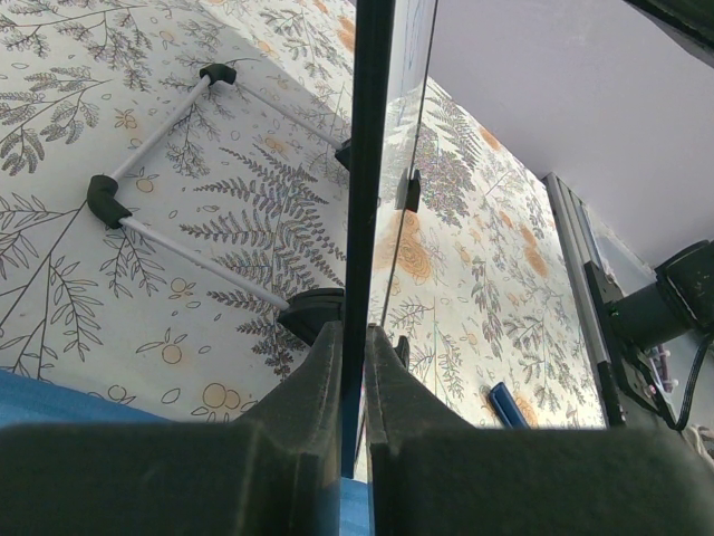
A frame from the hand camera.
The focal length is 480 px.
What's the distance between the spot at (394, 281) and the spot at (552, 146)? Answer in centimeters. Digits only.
53.0

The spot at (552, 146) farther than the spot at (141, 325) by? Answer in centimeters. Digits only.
54.4

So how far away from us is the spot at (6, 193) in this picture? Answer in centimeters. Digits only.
19.4

